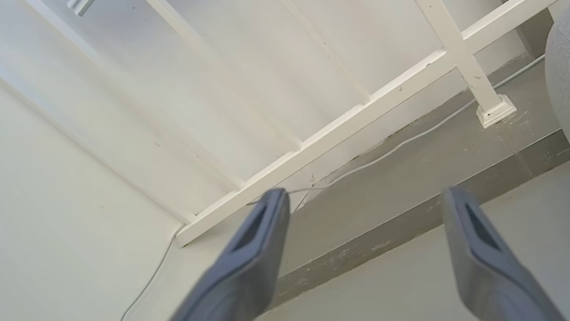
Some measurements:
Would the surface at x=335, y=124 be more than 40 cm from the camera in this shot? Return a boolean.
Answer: true
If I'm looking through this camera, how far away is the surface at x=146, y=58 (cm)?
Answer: Close to 110.1 cm.
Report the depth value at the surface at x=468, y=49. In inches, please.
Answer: About 27.1 in from the camera.
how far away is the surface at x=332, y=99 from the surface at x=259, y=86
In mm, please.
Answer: Somewhere around 204 mm.
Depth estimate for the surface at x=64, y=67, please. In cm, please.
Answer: I'd estimate 98.2 cm.
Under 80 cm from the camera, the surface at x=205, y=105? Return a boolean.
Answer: false
